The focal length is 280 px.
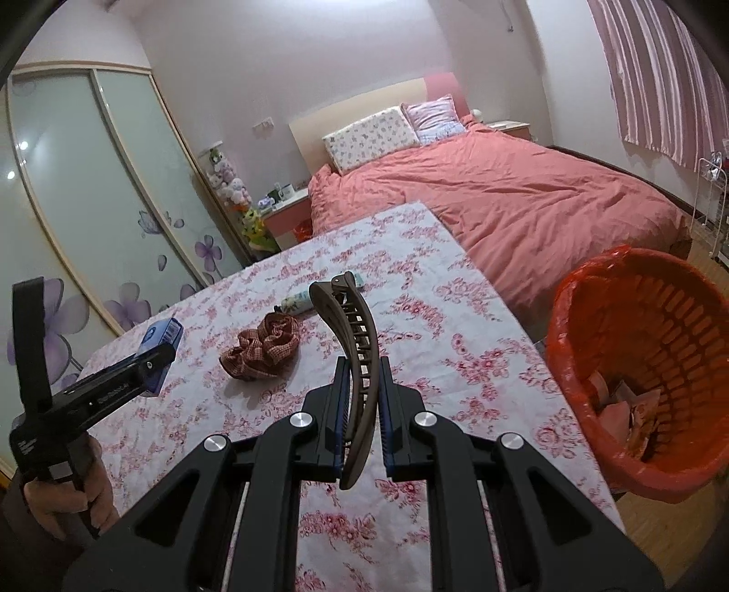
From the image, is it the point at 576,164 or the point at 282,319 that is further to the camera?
the point at 576,164

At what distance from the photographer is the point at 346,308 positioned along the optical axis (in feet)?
0.430

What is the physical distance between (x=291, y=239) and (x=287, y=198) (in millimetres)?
329

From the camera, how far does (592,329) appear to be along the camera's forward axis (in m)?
0.269

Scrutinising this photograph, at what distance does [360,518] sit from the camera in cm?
14.3

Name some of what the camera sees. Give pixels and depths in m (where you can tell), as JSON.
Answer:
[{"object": "orange bin", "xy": [638, 364]}, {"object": "pink cover", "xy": [523, 191], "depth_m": 0.905}, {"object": "brown hair clip", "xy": [352, 346], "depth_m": 0.108}, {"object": "pale green tube", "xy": [298, 303], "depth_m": 0.329}, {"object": "brown checked scrunchie", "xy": [262, 343]}, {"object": "table", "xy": [455, 328], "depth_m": 0.239}]

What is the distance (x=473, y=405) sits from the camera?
0.179m

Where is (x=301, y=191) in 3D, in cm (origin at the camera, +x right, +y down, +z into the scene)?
(-50.3, -84.2, 210.3)

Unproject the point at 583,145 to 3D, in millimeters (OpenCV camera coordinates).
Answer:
(2138, -1470, 1802)

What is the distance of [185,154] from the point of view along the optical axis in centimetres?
176.9

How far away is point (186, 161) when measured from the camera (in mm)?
1774

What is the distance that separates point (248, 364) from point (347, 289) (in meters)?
0.178

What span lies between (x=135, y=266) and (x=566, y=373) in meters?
1.639

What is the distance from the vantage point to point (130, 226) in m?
1.096

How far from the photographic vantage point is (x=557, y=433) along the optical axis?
0.446 feet

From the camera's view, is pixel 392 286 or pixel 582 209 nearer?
pixel 392 286

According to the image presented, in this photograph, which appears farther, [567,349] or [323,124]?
[323,124]

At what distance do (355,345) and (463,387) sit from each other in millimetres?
124
